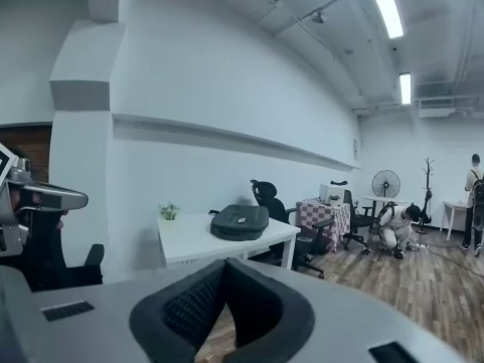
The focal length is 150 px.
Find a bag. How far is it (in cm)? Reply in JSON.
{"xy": [228, 218], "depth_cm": 96.2}
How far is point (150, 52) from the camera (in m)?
0.90
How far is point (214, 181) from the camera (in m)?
1.43
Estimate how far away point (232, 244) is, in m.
0.67
